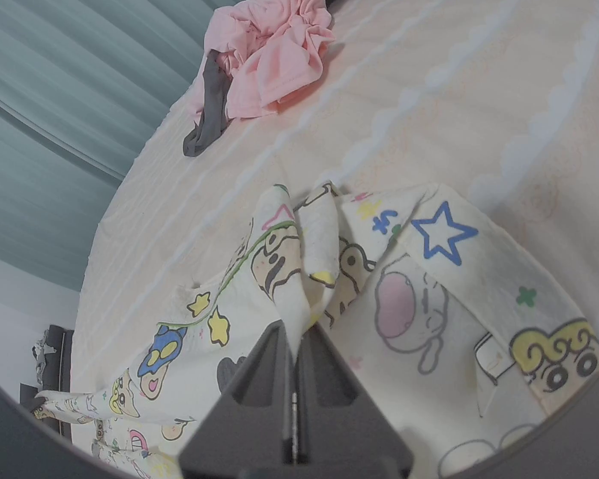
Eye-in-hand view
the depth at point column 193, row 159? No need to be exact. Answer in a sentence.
Point column 193, row 159 appears at a camera distance of 318 millimeters.
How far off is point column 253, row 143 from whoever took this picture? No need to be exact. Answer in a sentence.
In this image, the depth of point column 253, row 143 is roughly 220 millimeters.
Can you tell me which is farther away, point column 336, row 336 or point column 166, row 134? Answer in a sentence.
Of the two, point column 336, row 336 and point column 166, row 134, the farther is point column 166, row 134.
